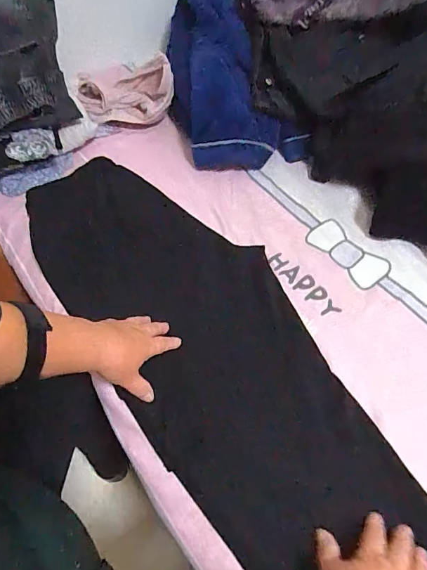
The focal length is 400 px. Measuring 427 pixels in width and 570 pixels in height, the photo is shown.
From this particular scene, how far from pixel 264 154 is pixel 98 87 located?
0.415 meters

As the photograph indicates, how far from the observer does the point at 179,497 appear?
0.475 meters

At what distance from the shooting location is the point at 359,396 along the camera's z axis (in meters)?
0.539

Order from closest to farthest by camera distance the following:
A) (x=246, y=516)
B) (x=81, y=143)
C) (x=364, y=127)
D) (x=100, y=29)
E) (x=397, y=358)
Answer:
(x=246, y=516), (x=397, y=358), (x=364, y=127), (x=81, y=143), (x=100, y=29)

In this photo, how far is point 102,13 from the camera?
91.0 centimetres

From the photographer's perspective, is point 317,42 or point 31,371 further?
point 317,42

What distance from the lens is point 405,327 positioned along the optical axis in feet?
1.963

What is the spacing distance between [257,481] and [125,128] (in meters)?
0.699

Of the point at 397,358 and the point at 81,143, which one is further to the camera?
the point at 81,143

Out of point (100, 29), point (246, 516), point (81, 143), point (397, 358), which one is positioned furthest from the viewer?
point (100, 29)

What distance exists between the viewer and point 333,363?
22.02 inches

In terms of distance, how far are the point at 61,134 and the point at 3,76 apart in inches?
5.02

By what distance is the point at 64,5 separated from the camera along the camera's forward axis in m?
0.847

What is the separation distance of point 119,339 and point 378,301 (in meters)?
0.395

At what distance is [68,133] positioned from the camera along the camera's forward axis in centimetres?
75.7

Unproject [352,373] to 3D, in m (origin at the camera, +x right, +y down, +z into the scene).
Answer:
(0.188, 0.120, 0.554)

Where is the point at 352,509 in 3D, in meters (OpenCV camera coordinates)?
(0.168, 0.272, 0.499)

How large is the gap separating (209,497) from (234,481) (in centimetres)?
3.7

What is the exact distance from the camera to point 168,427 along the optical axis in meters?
0.541

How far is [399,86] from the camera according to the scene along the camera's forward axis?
68.1 cm

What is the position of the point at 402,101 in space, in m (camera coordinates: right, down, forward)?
(0.315, -0.307, 0.680)

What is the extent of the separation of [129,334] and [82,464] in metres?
0.485

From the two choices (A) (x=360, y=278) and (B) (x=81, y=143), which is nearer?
(A) (x=360, y=278)
